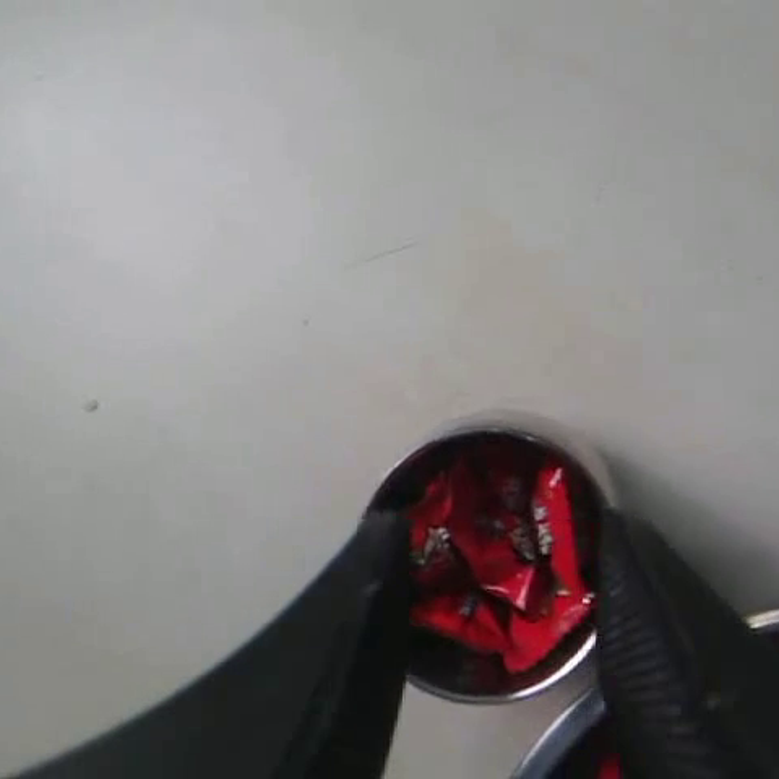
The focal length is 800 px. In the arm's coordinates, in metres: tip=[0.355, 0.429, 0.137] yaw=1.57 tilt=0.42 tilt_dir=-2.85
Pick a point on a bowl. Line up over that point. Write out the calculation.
Bowl: pixel (450, 672)
Going straight down, the gripper lands at: (542, 494)
Error right in the picture ≈ -0.021 m
Error up in the picture ≈ -0.042 m
Picture right, in the arm's axes = (cos(yaw), sin(yaw)) = (cos(1.57), sin(1.57)) = (0.001, 1.000)
Picture up, in the arm's axes = (-sin(yaw), cos(yaw)) = (-1.000, 0.001)
Move = error right × picture right + error up × picture up = -0.021 × (0.001, 1.000) + (-0.042) × (-1.000, 0.001) = (0.042, -0.021) m
New position = tip + move = (0.355, 0.429) + (0.042, -0.021) = (0.397, 0.408) m
Distance to move = √(0.042² + (-0.021)²) = 0.047 m
Lined up before moving (within 0.02 m)? 0.047 ≥ 0.02, so no
